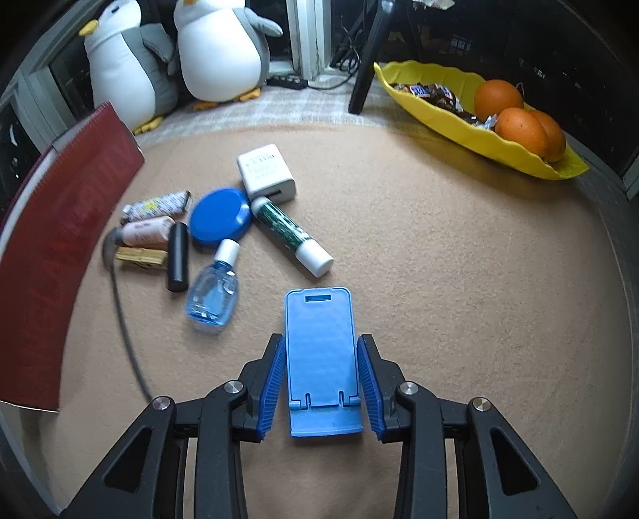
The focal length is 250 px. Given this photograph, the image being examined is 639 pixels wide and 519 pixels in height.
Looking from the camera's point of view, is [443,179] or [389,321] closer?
[389,321]

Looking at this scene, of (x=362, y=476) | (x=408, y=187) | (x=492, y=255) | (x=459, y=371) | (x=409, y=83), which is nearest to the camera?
(x=362, y=476)

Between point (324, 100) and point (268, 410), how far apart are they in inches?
12.63

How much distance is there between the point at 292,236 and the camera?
5.78 inches

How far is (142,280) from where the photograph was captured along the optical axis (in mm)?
156

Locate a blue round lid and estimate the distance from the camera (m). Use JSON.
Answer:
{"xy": [220, 218], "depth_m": 0.158}

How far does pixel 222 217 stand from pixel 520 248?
236 mm

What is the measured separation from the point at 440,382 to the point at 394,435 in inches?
3.04

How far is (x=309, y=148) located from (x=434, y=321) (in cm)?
17.9

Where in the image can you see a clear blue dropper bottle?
(212, 296)

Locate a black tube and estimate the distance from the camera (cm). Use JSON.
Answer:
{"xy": [178, 256], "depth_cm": 14.8}

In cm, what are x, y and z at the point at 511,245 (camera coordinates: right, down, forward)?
(15.7, -2.7, 15.7)

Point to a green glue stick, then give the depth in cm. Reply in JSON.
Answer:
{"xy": [292, 236], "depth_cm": 14.7}

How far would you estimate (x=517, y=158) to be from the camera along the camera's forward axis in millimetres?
151

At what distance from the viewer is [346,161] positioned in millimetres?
194

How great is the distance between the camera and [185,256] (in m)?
0.152

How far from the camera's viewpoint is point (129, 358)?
132 millimetres

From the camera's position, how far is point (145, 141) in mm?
250

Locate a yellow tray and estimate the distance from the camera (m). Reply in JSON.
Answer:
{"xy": [459, 120], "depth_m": 0.147}

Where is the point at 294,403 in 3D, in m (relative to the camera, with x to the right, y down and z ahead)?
(-0.013, 0.061, 0.108)

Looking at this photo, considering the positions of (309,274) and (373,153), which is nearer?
(309,274)

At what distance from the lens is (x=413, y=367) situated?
128mm

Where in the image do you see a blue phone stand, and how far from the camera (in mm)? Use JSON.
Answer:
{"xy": [320, 351], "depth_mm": 121}
